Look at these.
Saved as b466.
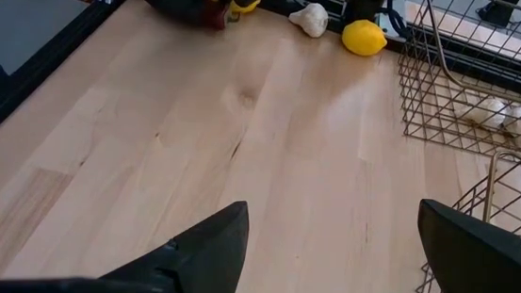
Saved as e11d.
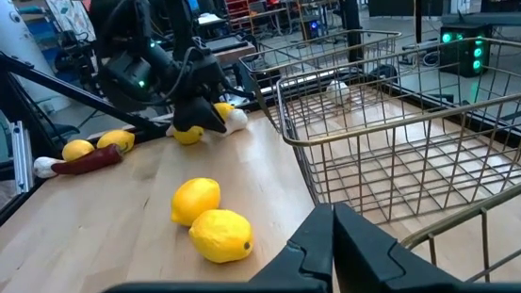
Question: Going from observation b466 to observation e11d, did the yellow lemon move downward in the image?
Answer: yes

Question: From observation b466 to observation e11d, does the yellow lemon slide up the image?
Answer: no

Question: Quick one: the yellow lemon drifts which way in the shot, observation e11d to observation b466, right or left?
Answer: right

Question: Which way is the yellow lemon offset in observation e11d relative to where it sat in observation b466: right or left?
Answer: left

